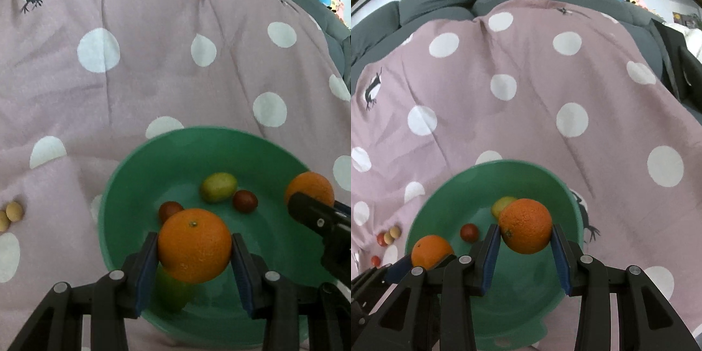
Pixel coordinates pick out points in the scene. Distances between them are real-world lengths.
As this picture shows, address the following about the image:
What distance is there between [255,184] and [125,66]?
26.2 cm

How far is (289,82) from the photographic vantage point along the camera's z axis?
0.305 meters

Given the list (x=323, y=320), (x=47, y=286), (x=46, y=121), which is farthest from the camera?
(x=46, y=121)

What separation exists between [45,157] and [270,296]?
0.336 meters

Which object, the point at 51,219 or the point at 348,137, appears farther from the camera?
the point at 348,137

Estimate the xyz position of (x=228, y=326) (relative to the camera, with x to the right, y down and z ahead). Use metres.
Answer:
(0.040, 0.122, 0.120)

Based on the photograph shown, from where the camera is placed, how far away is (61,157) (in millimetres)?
241

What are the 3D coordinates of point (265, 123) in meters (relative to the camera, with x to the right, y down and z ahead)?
(0.161, -0.099, 0.323)

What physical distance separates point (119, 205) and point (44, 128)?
22.1 centimetres

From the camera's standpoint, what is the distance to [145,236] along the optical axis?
0.625 feet

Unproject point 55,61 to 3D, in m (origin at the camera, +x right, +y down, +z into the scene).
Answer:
(-0.176, -0.166, 0.208)

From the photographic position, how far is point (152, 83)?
1.041 ft

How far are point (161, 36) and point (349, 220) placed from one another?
34.5cm

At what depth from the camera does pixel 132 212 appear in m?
0.180

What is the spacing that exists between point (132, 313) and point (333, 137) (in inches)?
15.94

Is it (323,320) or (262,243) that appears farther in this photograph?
(262,243)

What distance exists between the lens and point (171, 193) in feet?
0.755

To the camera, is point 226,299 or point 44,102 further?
point 44,102

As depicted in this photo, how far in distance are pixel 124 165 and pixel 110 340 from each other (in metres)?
0.136

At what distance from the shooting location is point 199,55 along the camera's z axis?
327mm

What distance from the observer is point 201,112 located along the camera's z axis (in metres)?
0.344

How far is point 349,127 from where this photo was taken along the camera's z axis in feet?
0.861

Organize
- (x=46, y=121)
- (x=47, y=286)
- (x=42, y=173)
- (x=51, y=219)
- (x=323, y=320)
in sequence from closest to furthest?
(x=323, y=320) → (x=47, y=286) → (x=51, y=219) → (x=42, y=173) → (x=46, y=121)
